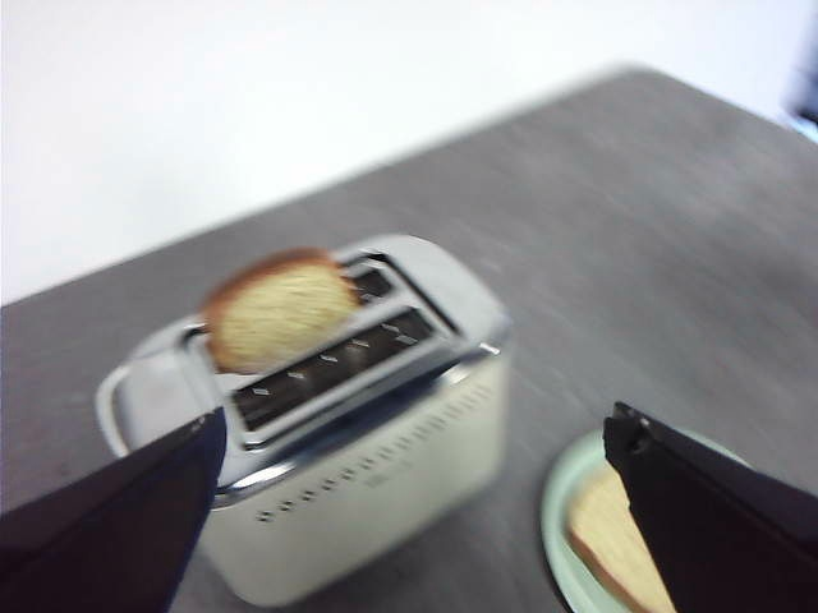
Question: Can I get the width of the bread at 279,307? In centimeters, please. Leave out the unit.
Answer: 6.7

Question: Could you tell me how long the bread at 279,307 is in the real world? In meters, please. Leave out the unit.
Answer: 0.100

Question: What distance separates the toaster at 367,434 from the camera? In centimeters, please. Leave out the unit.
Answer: 35.2

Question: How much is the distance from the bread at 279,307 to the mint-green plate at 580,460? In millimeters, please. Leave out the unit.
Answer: 296

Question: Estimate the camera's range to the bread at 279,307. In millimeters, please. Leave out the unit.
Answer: 392

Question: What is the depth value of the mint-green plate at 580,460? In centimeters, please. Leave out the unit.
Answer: 50.9

